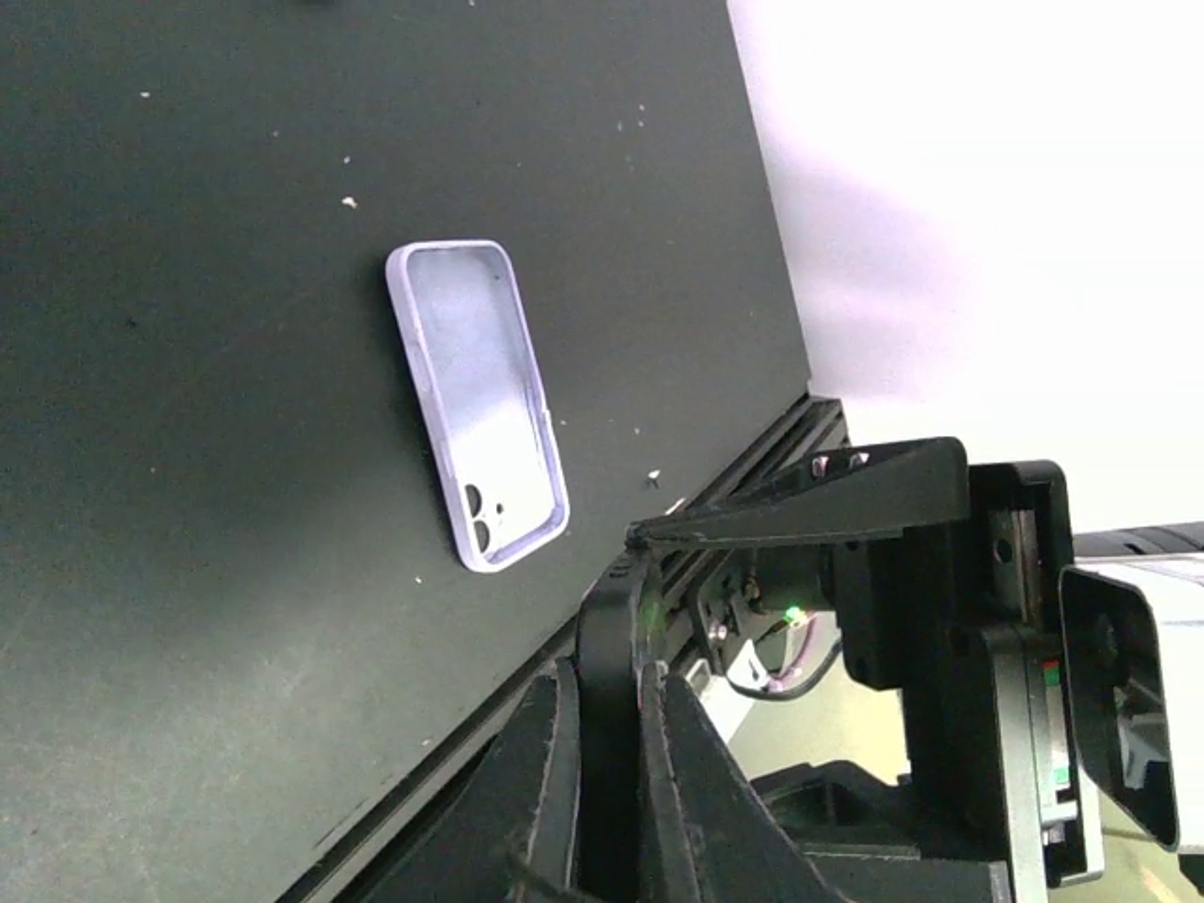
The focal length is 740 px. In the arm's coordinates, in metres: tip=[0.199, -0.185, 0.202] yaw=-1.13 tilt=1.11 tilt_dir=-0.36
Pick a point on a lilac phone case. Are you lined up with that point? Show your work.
Lilac phone case: pixel (480, 405)
Spot straight below the gripper: (45, 662)
Gap right in the image ≈ 0.159 m
Gap up in the image ≈ 0.115 m
Image right, in the arm's axes = (cos(yaw), sin(yaw)) = (cos(-1.13), sin(-1.13)) = (0.427, -0.904)
Image up, in the arm's axes = (-sin(yaw), cos(yaw)) = (0.904, 0.427)
Move = gap right × image right + gap up × image up = 0.159 × (0.427, -0.904) + 0.115 × (0.904, 0.427) = (0.172, -0.095) m
New position = tip + move = (0.199, -0.185) + (0.172, -0.095) = (0.371, -0.280) m
Length of the move = √(0.172² + (-0.095)²) = 0.196 m
Lined up (within 0.02 m)? 0.196 ≥ 0.02, so no
